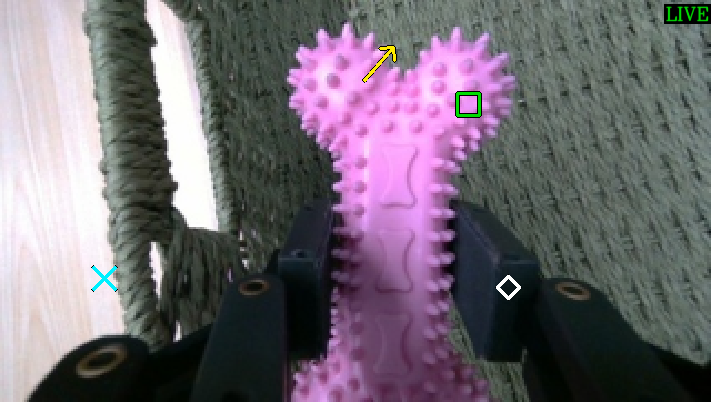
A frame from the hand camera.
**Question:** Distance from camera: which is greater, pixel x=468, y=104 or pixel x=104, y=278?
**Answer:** pixel x=104, y=278

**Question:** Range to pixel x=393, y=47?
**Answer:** 7.6 inches

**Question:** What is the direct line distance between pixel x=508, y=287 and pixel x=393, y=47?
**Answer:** 6.2 inches

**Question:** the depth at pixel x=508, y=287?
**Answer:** 2.7 inches

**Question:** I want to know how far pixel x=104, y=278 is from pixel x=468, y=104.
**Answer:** 8.9 inches

